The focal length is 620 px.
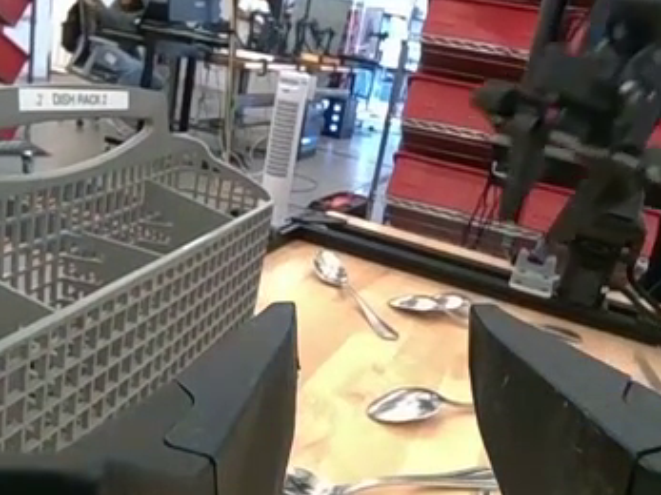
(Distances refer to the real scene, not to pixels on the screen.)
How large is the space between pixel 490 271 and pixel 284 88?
2.677m

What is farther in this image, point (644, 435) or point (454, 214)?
point (454, 214)

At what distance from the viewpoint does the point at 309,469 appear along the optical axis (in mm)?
399

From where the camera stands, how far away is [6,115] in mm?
327

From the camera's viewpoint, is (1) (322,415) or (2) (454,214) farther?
(2) (454,214)

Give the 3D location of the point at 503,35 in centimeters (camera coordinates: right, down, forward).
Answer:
(69.6, -85.4, 243.3)

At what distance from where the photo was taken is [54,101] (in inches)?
14.18

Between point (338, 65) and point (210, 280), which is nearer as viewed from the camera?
point (210, 280)

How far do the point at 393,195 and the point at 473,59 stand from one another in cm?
67.4

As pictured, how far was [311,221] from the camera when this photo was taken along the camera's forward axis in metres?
0.852

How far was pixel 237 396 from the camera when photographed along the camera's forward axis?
69mm

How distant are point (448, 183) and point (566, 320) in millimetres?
1982

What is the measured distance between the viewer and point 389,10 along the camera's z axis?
4.903m

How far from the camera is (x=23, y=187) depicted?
35.9cm

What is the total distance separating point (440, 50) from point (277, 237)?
6.562 ft

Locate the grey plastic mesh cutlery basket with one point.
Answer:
[8, 286]

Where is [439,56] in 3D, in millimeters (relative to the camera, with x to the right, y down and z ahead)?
(459, -810, 2571)

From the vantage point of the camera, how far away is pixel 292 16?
16.180 feet
